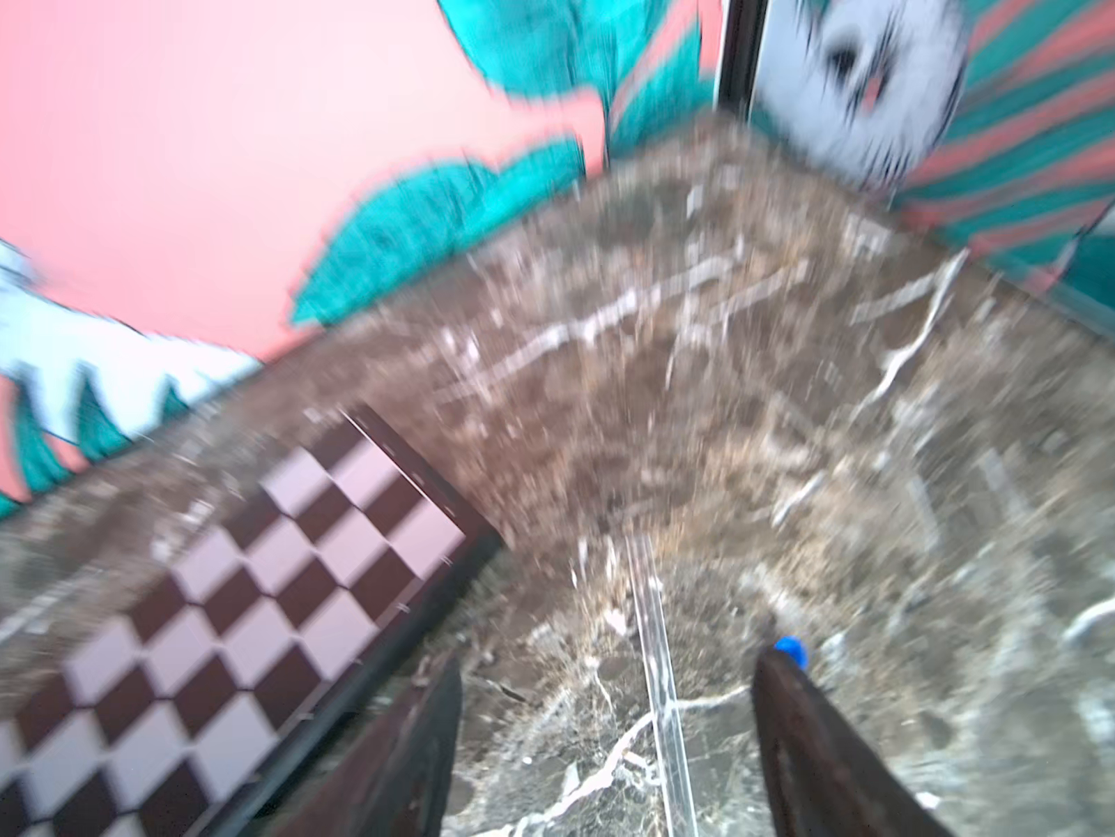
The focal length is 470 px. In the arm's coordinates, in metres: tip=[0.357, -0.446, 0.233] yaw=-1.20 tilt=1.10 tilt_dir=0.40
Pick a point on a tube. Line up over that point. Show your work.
Tube: at (658, 688)
Spot straight below the gripper: (624, 732)
Gap right in the picture ≈ 0.019 m
Gap up in the picture ≈ 0.018 m
Picture right, in the arm's axes = (cos(yaw), sin(yaw)) = (cos(-1.20), sin(-1.20)) = (0.362, -0.932)
Picture up, in the arm's axes = (-sin(yaw), cos(yaw)) = (0.932, 0.362)
Move = gap right × picture right + gap up × picture up = 0.019 × (0.362, -0.932) + 0.018 × (0.932, 0.362) = (0.024, -0.011) m
Goal = tip + move = (0.357, -0.446) + (0.024, -0.011) = (0.381, -0.457) m
Distance to move = √(0.024² + (-0.011)²) = 0.026 m
Lined up before moving (within 0.02 m)? 0.026 ≥ 0.02, so no
